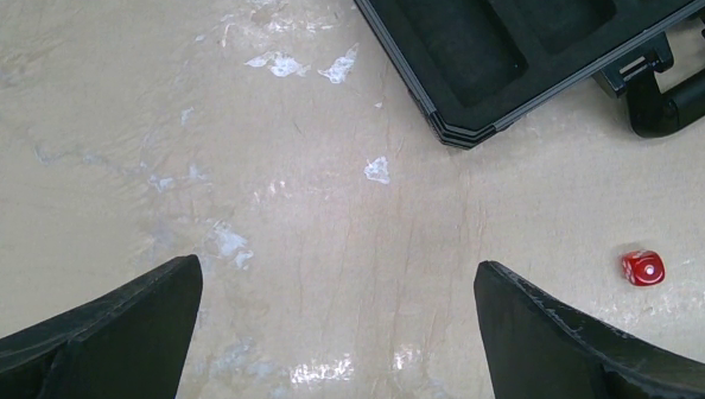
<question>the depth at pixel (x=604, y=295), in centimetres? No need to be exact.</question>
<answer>It's roughly 32 centimetres from the lens.</answer>
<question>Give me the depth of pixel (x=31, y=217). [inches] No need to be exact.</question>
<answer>Approximately 14 inches.</answer>
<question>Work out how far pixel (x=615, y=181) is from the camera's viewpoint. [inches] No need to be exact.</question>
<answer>I'd estimate 12 inches.</answer>
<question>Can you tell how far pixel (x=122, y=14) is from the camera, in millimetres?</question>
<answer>Close to 345 millimetres.</answer>
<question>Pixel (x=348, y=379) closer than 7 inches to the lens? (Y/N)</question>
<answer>N</answer>
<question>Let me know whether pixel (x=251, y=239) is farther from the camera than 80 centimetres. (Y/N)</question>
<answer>N</answer>
